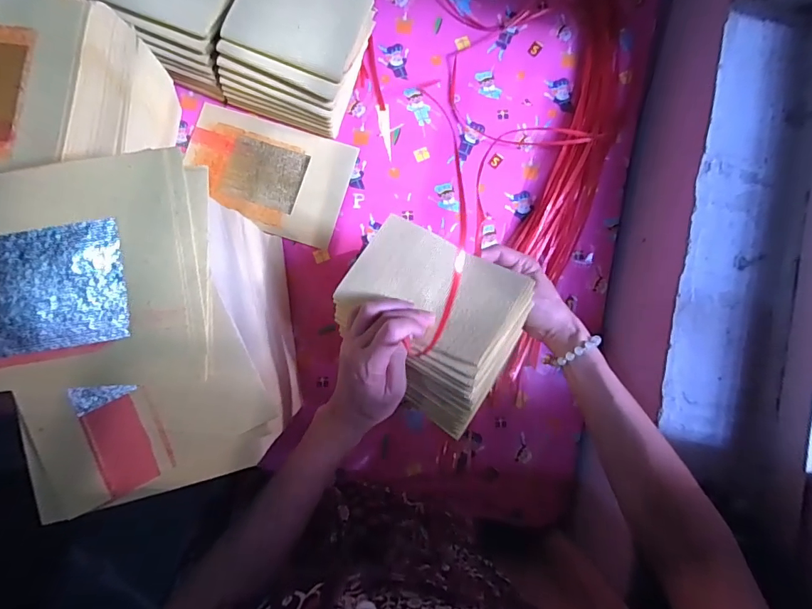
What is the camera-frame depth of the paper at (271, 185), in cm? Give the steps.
Edges: (186, 151), (343, 200)
Real size parallel to the image plane ≈ 22.9 cm
Size in pixels = √((343 - 186)² + (200 - 151)²) = 164 px
Focal length ≈ 440 px
Depth = focal length × real size / size in pixels = 440 × 22.9 / 164 = 61.4 cm
